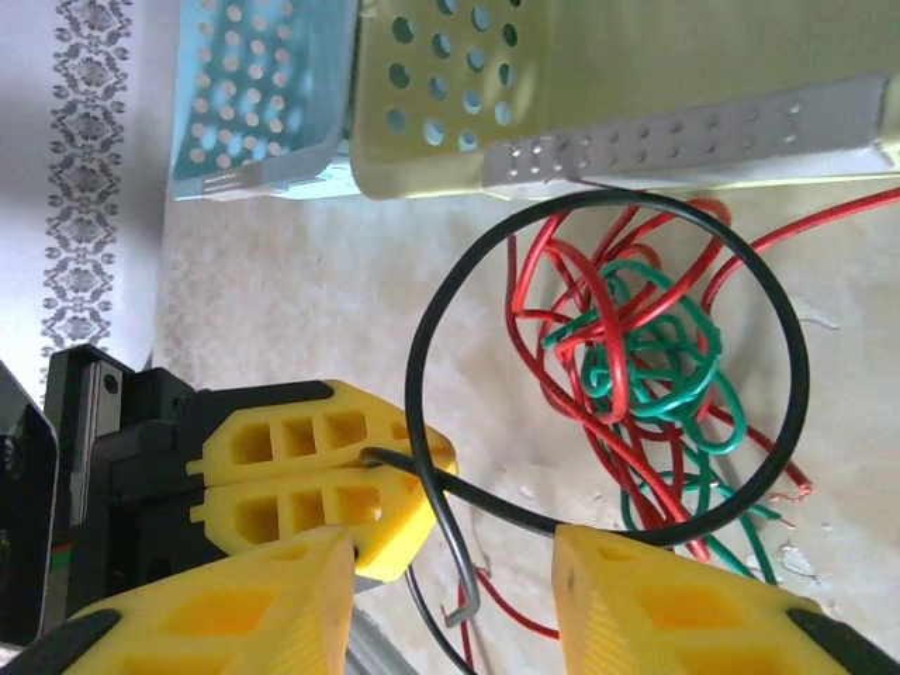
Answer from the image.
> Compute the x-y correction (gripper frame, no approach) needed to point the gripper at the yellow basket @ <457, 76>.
0.3 centimetres to the right, 7.3 centimetres up
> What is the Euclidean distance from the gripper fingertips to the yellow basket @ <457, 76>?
approx. 16.7 centimetres
